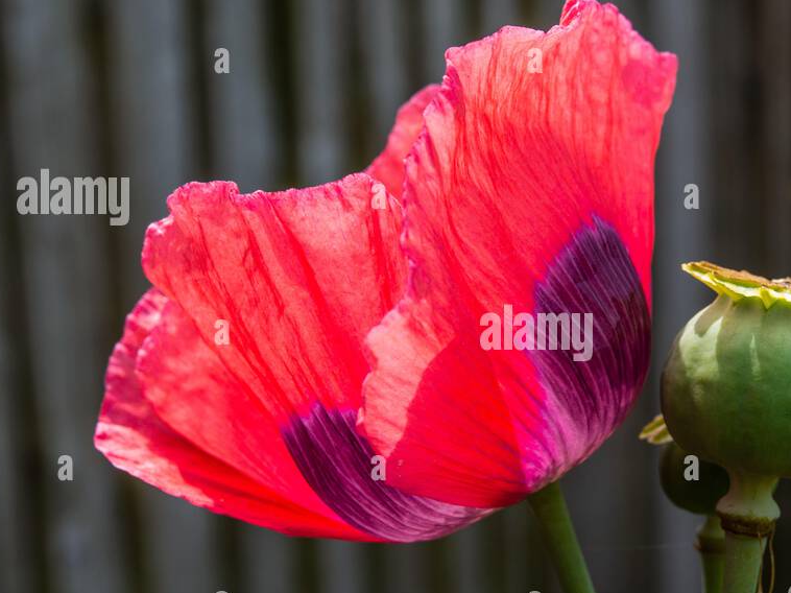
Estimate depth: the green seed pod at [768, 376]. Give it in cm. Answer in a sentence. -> Its depth is about 31.1 cm.
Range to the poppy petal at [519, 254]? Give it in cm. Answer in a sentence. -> The poppy petal at [519, 254] sits about 33.1 cm away.
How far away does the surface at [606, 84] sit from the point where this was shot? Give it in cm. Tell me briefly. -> Depth: 33.6 cm.
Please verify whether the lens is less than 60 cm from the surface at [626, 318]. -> Yep
